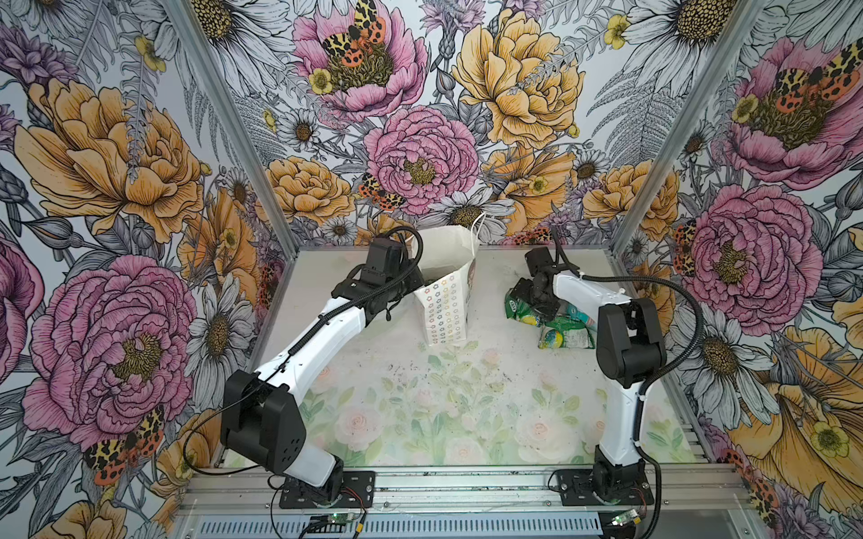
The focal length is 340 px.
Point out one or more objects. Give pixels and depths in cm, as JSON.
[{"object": "aluminium front rail", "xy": [412, 502], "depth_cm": 74.7}]
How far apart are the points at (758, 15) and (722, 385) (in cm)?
81.7
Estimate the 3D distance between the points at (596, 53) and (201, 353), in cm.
117.4
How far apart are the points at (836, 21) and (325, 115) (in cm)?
103.8
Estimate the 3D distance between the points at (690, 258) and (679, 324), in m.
0.19
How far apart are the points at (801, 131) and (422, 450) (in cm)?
100.8
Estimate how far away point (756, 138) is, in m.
0.73
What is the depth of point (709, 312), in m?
0.86
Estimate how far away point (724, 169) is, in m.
0.81
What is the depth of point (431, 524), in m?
0.72
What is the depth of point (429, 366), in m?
0.95
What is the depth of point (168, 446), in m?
0.71
